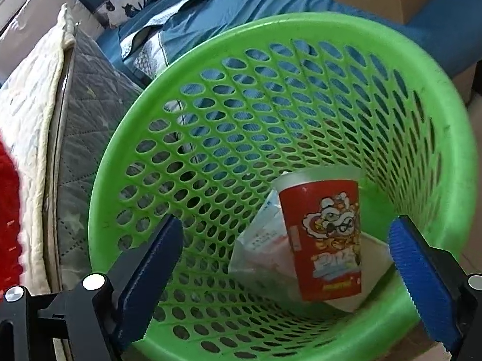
Is the part of the basket located at (458, 134) lost if only the left half of the frame is kept?
Yes.
If you pull the red paper cup toward the centre of the photo, on which side of it are you, right or left?
Left.
